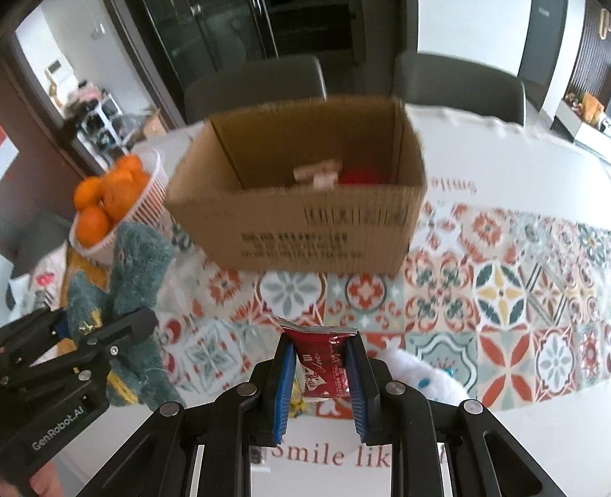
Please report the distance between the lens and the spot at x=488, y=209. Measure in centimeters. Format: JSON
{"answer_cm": 32.2}
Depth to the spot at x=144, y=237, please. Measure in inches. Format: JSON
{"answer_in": 4.6}
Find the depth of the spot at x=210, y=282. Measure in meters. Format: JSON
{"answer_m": 0.341}
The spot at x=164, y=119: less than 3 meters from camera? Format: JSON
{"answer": true}
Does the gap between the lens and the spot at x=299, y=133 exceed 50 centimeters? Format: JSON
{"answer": false}
